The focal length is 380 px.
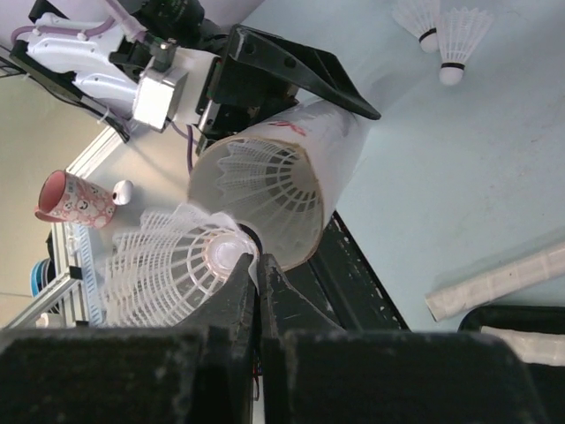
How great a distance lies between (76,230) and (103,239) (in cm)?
11.1

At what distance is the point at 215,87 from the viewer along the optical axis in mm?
291

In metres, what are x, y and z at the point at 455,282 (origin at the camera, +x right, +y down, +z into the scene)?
(0.184, 0.075, 0.417)

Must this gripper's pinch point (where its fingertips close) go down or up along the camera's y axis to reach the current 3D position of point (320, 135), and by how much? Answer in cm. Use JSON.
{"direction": "up", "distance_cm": 5.6}

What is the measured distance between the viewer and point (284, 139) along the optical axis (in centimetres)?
16.1

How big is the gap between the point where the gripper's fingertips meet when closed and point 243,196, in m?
0.049

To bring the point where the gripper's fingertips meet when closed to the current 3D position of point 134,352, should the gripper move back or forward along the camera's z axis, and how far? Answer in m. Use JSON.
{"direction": "back", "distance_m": 0.116}

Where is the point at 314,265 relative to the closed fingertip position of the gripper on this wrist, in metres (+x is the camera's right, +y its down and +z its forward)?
(0.051, 0.052, 0.353)

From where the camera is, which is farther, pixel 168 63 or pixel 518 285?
pixel 518 285

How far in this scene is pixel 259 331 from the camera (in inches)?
3.39

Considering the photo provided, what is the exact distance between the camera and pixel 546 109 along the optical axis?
0.422 meters

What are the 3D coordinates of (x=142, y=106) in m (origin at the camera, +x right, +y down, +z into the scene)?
(-0.100, -0.075, 0.265)

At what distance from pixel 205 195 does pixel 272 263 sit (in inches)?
2.75

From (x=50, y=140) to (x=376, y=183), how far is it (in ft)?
3.478

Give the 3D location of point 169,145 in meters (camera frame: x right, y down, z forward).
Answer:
(-0.224, -0.131, 0.736)

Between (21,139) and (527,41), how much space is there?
1424 millimetres

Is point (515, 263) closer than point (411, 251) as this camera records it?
Yes

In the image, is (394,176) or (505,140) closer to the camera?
(505,140)

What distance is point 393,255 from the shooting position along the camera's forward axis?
0.458m

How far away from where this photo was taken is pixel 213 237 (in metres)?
0.159

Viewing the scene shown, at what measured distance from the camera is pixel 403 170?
48.1 centimetres

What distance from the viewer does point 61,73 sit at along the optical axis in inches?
20.40

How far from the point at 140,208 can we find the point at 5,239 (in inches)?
39.28

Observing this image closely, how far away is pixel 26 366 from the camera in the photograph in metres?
0.031

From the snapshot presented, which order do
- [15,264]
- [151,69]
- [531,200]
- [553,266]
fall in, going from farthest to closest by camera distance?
[15,264] → [531,200] → [553,266] → [151,69]

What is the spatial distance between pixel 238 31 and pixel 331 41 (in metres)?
0.380

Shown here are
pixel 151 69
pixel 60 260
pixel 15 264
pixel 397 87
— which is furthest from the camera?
pixel 15 264
